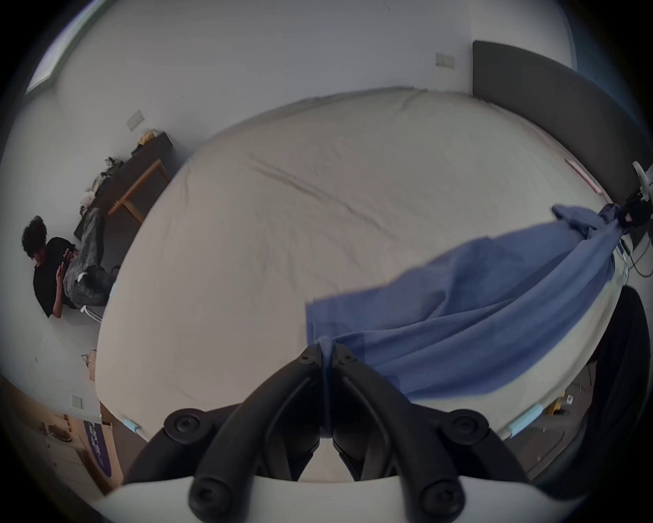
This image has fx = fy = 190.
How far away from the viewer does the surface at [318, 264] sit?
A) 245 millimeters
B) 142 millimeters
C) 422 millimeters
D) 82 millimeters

A)

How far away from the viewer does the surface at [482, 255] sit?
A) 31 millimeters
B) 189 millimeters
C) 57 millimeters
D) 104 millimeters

B)

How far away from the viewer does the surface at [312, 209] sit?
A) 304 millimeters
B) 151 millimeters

A)

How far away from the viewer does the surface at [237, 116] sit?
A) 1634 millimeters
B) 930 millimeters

B)

